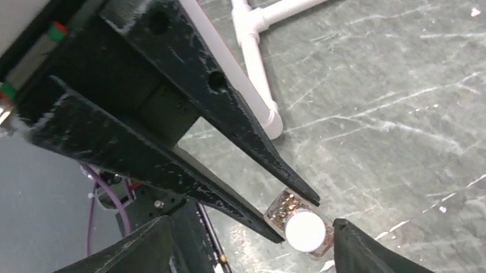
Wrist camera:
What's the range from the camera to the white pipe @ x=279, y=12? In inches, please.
21.5 inches
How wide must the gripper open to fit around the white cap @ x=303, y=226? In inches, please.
0.6 inches
